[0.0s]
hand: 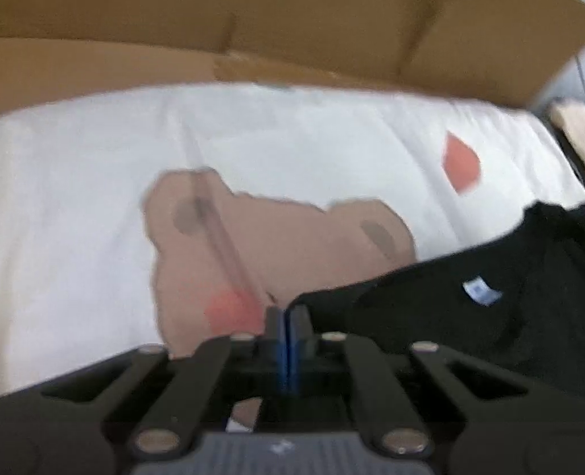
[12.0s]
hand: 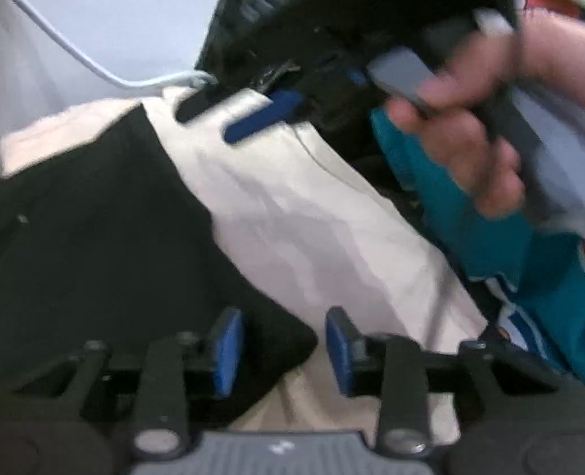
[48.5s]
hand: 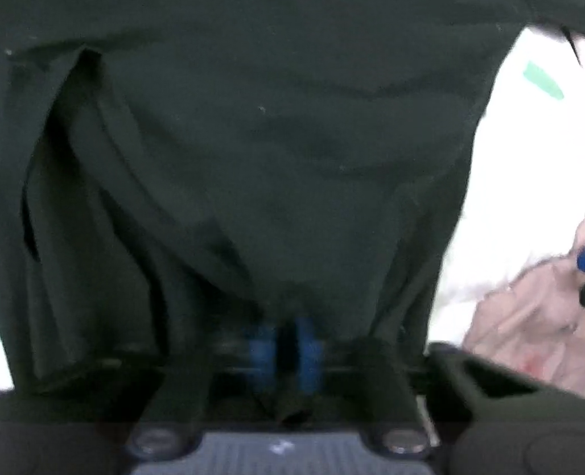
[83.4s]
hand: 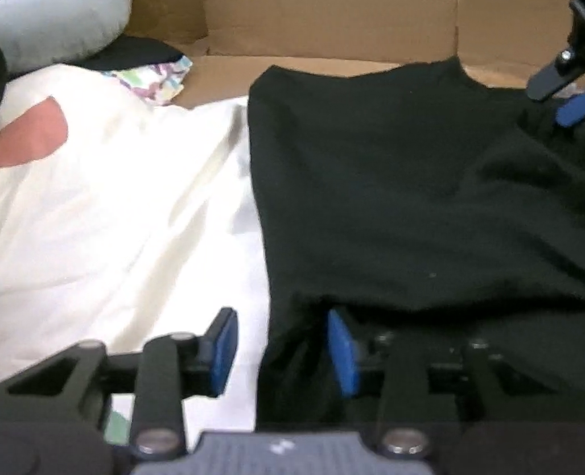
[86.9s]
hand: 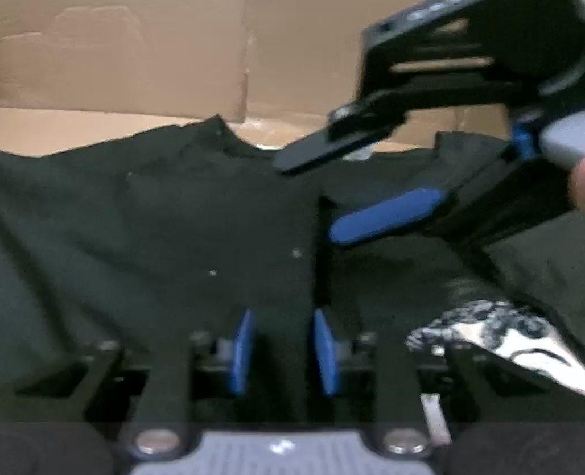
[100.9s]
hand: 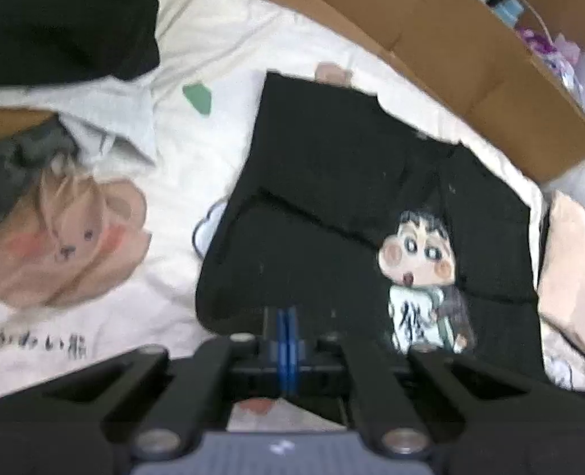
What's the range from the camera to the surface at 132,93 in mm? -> 459 mm
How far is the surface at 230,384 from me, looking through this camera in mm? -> 96 mm
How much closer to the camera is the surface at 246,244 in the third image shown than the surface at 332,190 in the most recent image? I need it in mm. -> 369 mm
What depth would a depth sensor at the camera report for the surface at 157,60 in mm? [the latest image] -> 500 mm
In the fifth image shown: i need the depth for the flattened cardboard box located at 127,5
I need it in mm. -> 314 mm
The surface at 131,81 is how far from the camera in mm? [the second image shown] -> 319 mm
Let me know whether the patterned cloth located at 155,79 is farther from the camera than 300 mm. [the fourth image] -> yep
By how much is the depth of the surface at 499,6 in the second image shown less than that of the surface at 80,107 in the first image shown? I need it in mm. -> 134 mm
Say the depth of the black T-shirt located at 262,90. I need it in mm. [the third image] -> 227 mm
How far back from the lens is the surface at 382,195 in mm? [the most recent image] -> 586 mm
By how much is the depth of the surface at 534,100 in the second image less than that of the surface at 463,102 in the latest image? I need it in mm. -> 623 mm
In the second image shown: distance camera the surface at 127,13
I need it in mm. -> 293 mm
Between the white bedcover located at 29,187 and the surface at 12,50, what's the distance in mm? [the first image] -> 208 mm
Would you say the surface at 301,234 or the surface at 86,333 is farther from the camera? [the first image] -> the surface at 301,234
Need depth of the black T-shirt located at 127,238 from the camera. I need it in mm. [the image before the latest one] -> 203 mm
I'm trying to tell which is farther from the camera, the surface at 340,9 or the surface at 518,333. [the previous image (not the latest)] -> the surface at 340,9
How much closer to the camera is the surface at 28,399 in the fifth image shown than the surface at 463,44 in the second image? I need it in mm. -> 102 mm
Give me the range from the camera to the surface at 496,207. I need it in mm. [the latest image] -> 695 mm
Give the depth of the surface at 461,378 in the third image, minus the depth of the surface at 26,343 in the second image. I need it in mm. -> -63 mm
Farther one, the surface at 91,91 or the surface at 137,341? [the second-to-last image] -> the surface at 91,91
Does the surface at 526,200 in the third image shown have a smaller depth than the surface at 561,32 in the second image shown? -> nope
